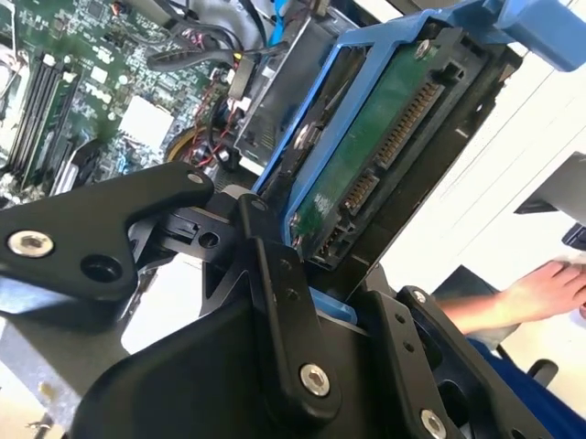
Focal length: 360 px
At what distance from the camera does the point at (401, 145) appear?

97 millimetres

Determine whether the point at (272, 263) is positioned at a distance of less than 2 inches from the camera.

no

